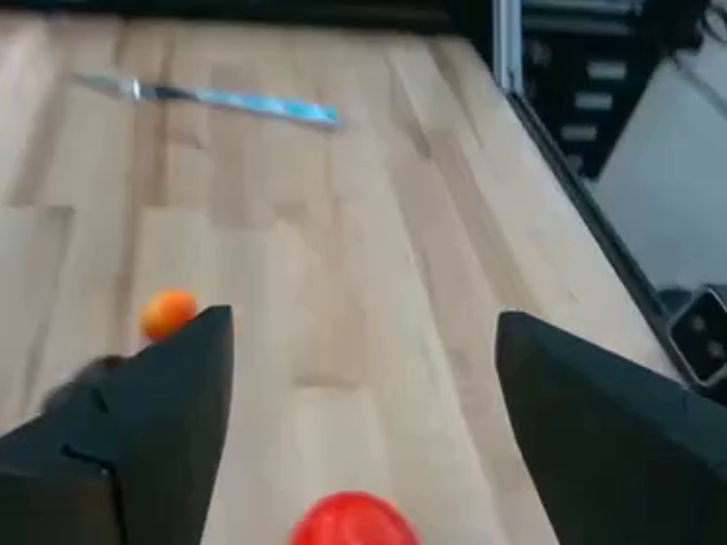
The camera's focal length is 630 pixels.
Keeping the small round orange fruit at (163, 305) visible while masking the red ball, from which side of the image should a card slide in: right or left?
Right.

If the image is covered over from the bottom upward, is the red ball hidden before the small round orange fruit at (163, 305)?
Yes.

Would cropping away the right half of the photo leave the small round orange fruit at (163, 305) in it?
Yes.

